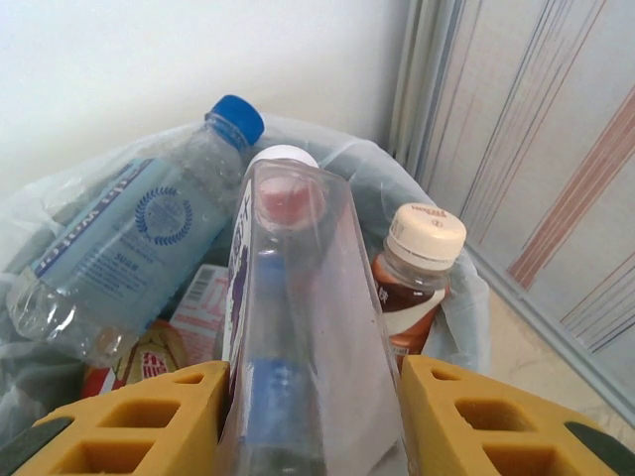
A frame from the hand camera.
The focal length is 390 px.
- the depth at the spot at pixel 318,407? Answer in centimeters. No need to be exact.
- 8 centimeters.
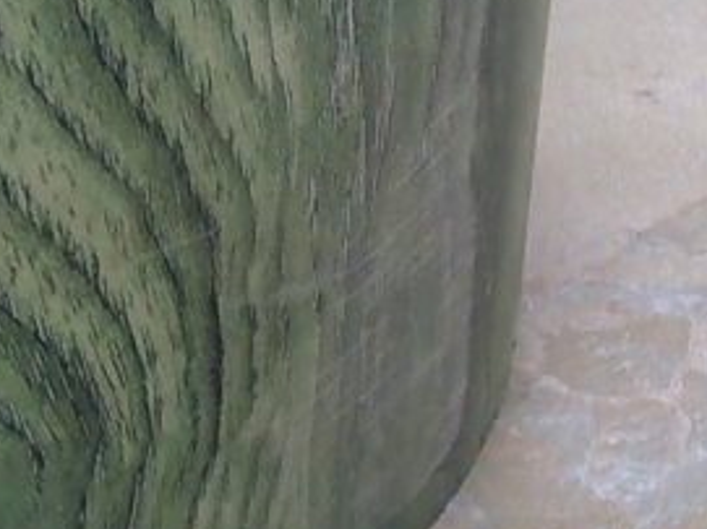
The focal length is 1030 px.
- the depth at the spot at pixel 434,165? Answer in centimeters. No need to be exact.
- 12 centimeters.
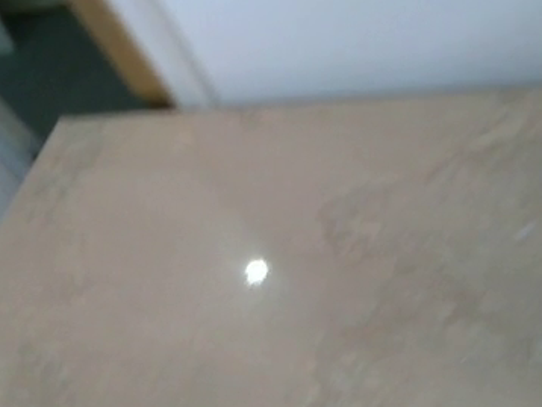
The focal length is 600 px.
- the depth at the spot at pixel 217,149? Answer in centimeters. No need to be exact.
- 68 centimeters.
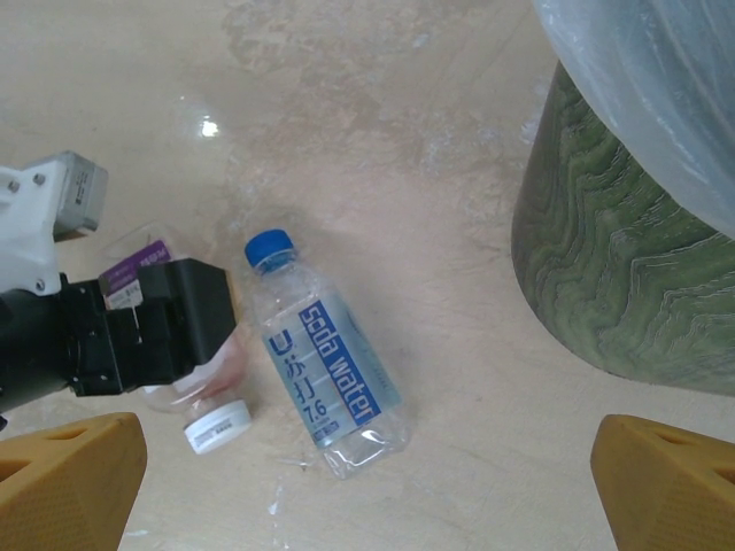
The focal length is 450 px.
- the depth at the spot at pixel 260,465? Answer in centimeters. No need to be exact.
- 31 centimeters.
